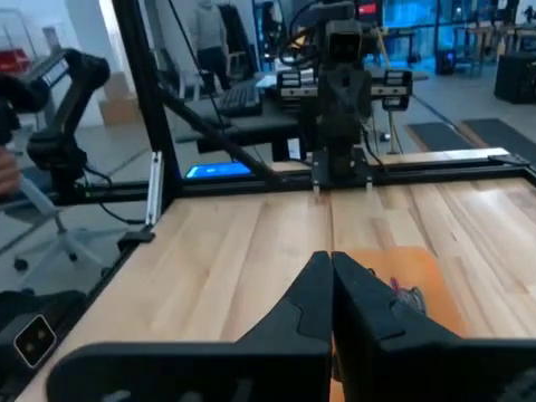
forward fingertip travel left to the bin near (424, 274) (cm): 32.2
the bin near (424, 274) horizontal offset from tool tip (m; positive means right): 0.159
